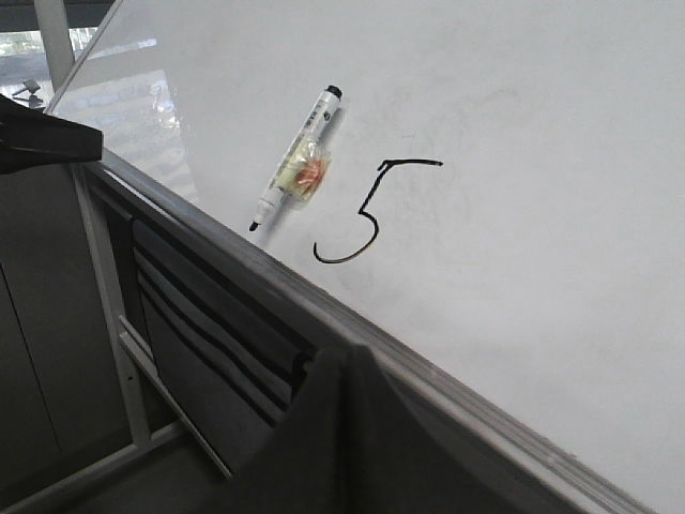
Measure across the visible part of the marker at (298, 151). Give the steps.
Physical size ≈ 13.1 cm
Opposite edges: (251, 230), (336, 88)
Apparent size = √((336 − 251)² + (230 − 88)²) = 165 px
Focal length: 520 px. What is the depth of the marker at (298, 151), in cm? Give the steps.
Depth = focal length × physical size / apparent size = 520 × 13.1 / 165 = 41.3 cm
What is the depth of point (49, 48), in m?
0.78
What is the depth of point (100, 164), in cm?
64.9
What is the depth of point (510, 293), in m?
0.29
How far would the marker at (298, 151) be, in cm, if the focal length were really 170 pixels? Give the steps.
Depth = focal length × physical size / apparent size = 170 × 13.1 / 165 = 13.5 cm
